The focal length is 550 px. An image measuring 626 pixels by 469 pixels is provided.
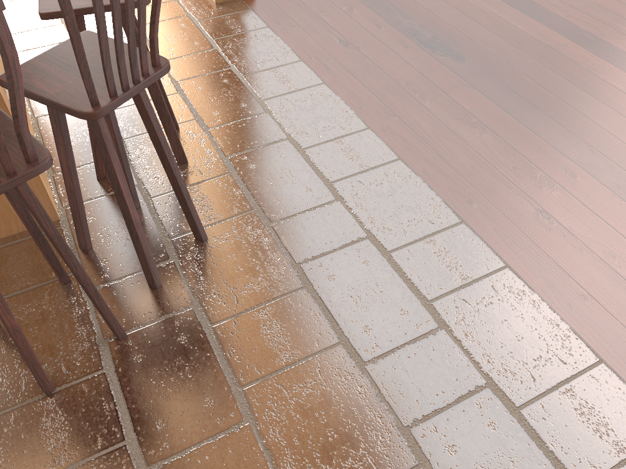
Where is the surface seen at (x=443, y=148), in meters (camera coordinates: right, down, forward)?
(0.69, -0.45, 2.92)

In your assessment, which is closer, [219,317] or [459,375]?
[459,375]

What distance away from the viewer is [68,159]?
2037 millimetres

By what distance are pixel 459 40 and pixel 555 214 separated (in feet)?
5.52

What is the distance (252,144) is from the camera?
116 inches

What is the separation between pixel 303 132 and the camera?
3010 millimetres

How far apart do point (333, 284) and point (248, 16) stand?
2493 millimetres

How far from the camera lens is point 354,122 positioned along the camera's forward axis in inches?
121

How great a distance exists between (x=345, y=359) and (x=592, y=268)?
116 cm

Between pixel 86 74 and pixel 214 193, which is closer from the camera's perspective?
pixel 86 74

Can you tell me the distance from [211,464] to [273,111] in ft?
6.53

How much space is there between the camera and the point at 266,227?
2.52m

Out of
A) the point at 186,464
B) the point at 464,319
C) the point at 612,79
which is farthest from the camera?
the point at 612,79

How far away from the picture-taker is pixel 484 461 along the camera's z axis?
1.80 m

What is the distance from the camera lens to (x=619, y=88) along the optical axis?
10.9 ft

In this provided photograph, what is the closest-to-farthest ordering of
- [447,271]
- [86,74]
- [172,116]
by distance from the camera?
[86,74] → [447,271] → [172,116]

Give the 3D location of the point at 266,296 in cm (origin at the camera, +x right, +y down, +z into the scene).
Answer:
(-19, 25, 225)

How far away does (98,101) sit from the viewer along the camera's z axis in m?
1.68

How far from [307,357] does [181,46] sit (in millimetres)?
2488

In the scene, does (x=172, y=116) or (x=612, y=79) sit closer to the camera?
(x=172, y=116)

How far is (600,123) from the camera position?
308cm

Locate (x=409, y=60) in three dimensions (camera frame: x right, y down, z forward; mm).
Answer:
(622, -1115, 3541)

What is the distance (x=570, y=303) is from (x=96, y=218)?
6.86 ft
